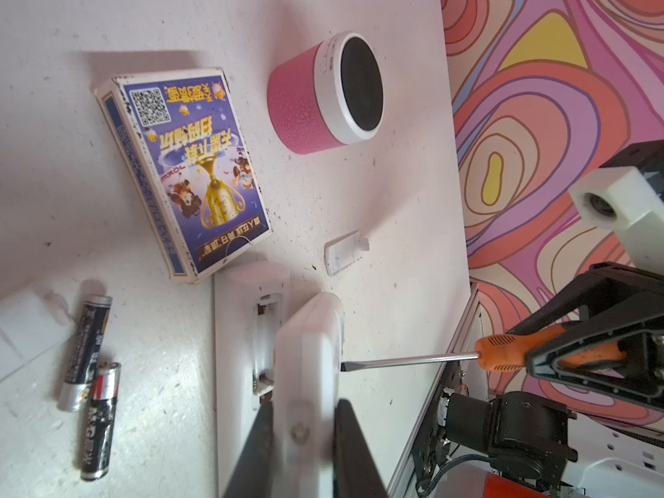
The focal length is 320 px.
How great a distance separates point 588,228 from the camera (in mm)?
581

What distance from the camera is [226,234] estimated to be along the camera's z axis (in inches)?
6.34

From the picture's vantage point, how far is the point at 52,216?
0.375 feet

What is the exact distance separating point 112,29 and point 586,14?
0.627 metres

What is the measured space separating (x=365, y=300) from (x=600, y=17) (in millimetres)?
522

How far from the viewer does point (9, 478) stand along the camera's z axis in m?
0.105

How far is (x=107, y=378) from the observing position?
124 mm

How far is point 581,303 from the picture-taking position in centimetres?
24.3

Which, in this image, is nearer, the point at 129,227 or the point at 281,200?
the point at 129,227

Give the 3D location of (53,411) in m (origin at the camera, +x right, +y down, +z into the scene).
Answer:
(-0.112, 0.061, 0.116)

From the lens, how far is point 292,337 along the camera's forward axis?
0.081 meters

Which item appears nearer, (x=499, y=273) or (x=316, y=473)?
(x=316, y=473)

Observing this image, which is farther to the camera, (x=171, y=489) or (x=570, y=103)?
(x=570, y=103)

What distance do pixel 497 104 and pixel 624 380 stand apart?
0.495 m

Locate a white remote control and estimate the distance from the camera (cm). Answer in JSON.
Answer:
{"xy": [308, 345], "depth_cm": 8.0}

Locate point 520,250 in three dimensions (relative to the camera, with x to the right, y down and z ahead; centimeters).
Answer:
(36.1, 0.1, 65.3)

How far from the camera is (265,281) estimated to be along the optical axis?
6.95 inches

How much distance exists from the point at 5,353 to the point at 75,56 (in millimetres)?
112
